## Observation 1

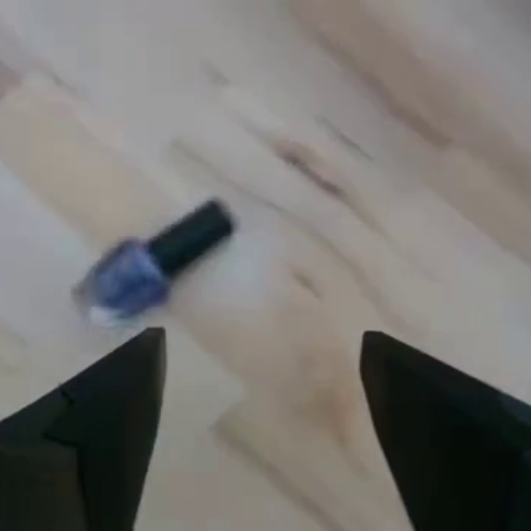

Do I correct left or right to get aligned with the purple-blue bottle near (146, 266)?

Left.

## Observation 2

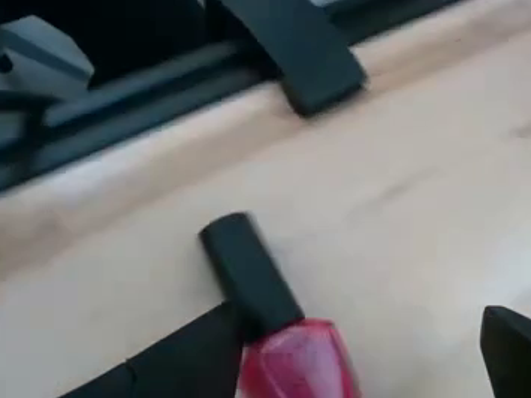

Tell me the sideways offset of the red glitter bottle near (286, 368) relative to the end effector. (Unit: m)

Left: 0.018 m.

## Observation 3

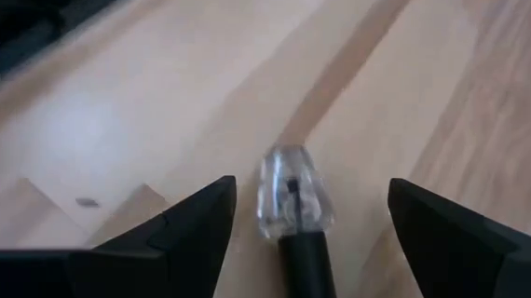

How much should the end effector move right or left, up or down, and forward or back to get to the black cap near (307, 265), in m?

Left: 0.003 m, down: 0.017 m, back: 0.019 m.

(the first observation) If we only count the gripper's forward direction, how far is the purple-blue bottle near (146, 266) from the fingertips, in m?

0.065 m.

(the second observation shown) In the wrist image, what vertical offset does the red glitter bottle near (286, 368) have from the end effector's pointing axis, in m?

Down: 0.009 m.

